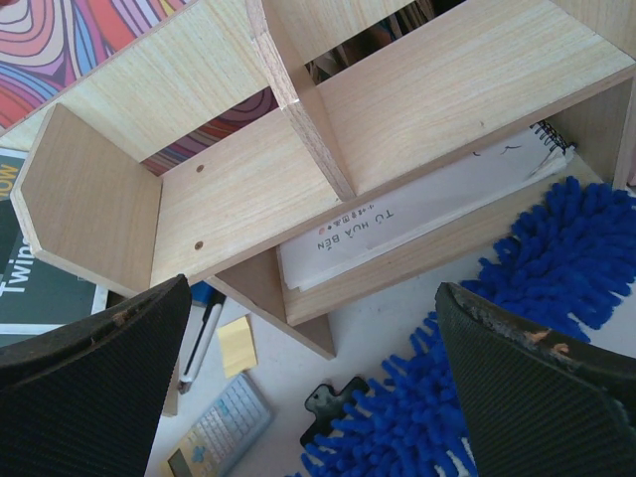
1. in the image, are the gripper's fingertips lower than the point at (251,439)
No
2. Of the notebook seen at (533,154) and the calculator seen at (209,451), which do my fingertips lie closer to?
The notebook
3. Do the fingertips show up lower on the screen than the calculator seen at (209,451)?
No
